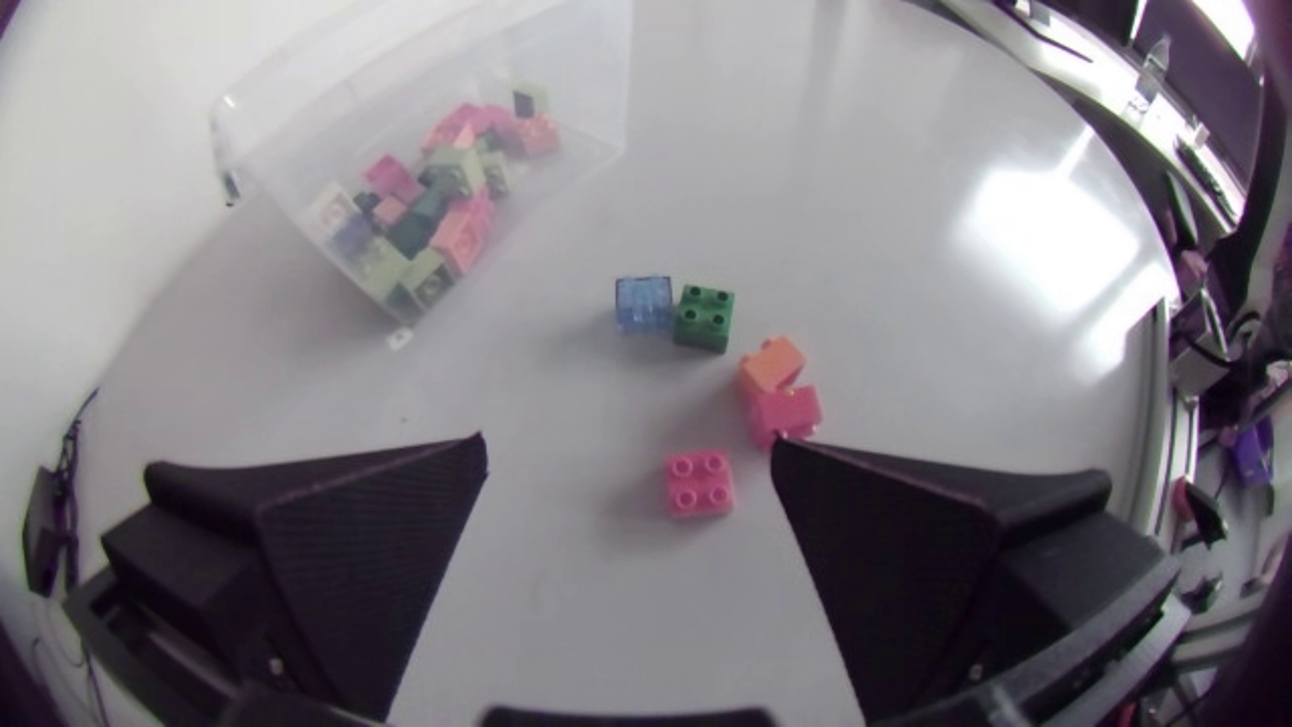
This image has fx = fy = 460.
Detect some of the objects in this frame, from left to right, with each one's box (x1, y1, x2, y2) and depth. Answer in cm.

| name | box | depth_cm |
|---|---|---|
| clear plastic bin | [212, 0, 632, 323] | 19.6 |
| green toy brick | [357, 238, 410, 301] | 24.4 |
| pink toy brick | [365, 155, 416, 196] | 20.5 |
| pink toy brick | [371, 196, 408, 228] | 22.2 |
| green toy brick | [388, 214, 438, 261] | 24.7 |
| green toy brick | [400, 248, 452, 309] | 27.9 |
| green toy brick | [410, 186, 448, 222] | 24.4 |
| pink toy brick | [420, 103, 482, 153] | 22.1 |
| green toy brick | [428, 147, 487, 196] | 24.2 |
| pink toy brick | [430, 210, 484, 277] | 28.2 |
| pink toy brick | [450, 188, 495, 236] | 28.0 |
| green toy brick | [480, 151, 511, 198] | 26.6 |
| green toy brick | [513, 83, 549, 119] | 24.7 |
| pink toy brick | [517, 115, 559, 158] | 27.6 |
| translucent blue toy brick | [616, 277, 672, 333] | 25.5 |
| pink toy brick | [666, 450, 735, 517] | 21.2 |
| green toy brick | [674, 285, 735, 353] | 25.8 |
| orange toy brick | [737, 337, 805, 398] | 22.8 |
| pink toy brick | [747, 386, 824, 450] | 21.3 |

